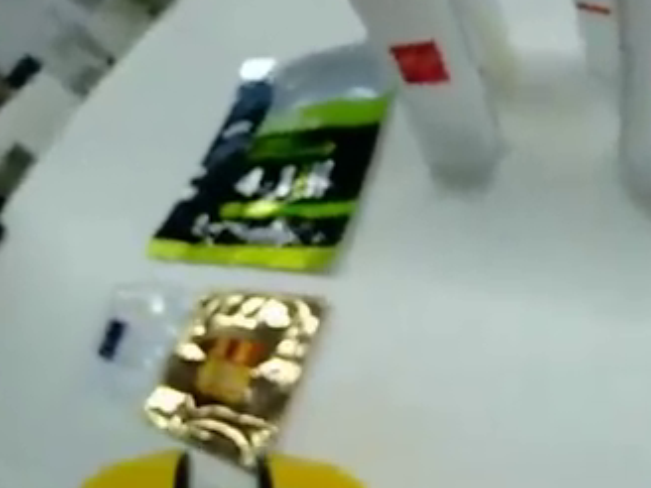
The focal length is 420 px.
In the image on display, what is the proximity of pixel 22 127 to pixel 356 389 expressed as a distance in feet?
6.120

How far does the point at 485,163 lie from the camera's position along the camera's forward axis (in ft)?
0.697

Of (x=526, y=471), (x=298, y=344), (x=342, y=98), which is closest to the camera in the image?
(x=526, y=471)

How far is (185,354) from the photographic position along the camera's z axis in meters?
0.222

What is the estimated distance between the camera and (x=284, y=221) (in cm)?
25.2

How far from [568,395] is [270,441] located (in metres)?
0.127

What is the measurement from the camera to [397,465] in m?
0.144

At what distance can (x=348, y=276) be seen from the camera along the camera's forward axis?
0.685 feet

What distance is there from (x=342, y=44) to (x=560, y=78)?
207 millimetres

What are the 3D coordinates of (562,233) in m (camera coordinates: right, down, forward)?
(0.109, -0.007, 0.171)

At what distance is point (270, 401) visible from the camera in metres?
0.183

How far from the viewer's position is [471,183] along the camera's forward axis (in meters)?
0.210

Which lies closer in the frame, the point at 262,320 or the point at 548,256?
the point at 548,256

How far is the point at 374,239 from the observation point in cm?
21.6

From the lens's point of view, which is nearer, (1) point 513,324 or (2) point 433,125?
(1) point 513,324

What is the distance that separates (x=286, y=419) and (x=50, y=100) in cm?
187.4

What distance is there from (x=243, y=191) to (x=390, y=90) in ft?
0.420

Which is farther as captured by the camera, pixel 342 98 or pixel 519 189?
pixel 342 98

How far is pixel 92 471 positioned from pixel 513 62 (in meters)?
0.373

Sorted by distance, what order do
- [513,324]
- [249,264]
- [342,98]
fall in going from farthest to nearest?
1. [342,98]
2. [249,264]
3. [513,324]

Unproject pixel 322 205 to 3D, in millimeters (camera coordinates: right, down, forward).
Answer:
(-1, -22, 246)

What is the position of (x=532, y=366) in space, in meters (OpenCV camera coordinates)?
(0.083, 0.044, 0.145)

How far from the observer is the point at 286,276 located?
0.225 m
